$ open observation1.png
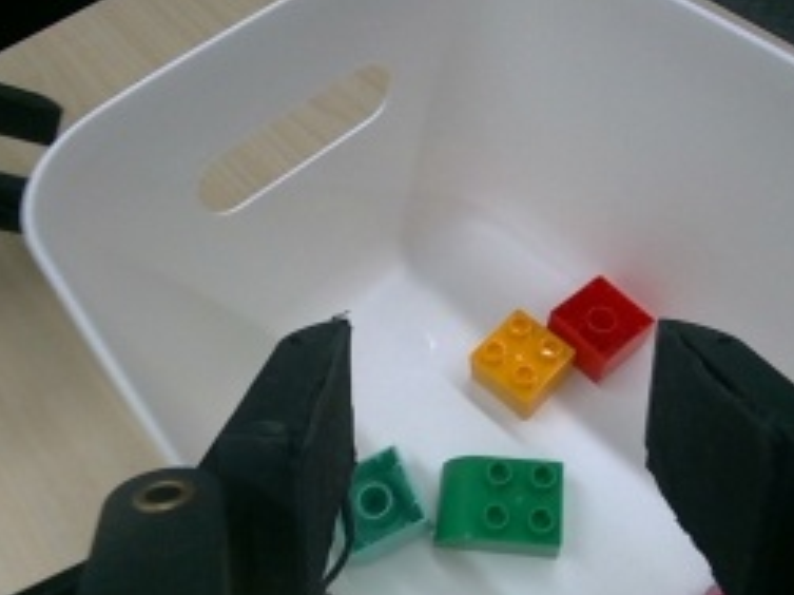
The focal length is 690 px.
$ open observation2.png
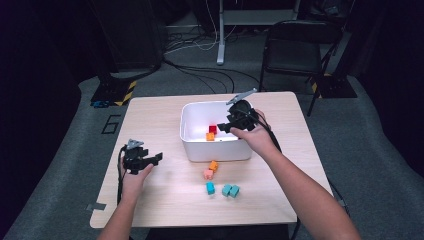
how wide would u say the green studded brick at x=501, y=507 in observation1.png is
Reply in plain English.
Side to side, the width of the green studded brick at x=501, y=507 in observation1.png is about 46 mm.
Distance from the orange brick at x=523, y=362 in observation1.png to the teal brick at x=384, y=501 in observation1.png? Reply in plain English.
The Euclidean distance from the teal brick at x=384, y=501 in observation1.png to the orange brick at x=523, y=362 in observation1.png measures 78 mm.
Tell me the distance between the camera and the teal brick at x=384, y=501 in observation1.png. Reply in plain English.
Seen from the camera, the teal brick at x=384, y=501 in observation1.png lies at a depth of 257 mm.
